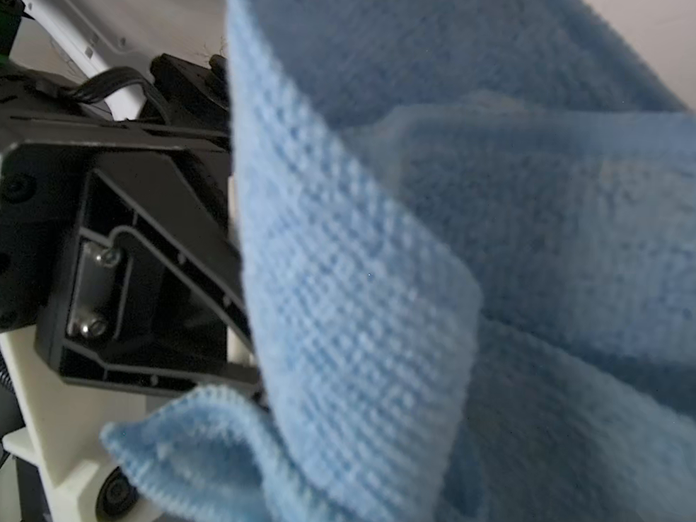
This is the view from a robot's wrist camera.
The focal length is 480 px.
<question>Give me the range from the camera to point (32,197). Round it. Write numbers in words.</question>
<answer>Five inches.</answer>
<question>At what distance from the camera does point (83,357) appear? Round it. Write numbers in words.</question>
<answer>Five inches.</answer>
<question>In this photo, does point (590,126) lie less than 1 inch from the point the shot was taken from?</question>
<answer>No.</answer>
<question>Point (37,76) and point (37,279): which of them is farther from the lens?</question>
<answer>Point (37,76).</answer>
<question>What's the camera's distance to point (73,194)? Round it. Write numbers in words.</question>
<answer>Five inches.</answer>
